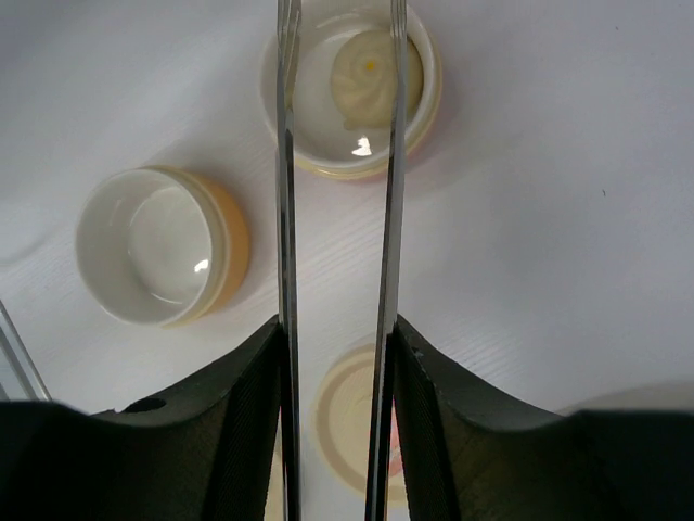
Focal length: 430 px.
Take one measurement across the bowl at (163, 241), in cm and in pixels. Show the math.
True size ≈ 12.0 cm
Edges: (76, 246), (248, 246)
Size in the image = 248 − 76 = 172 px
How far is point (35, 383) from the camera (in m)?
0.38
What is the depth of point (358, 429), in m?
0.31
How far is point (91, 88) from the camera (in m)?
0.35
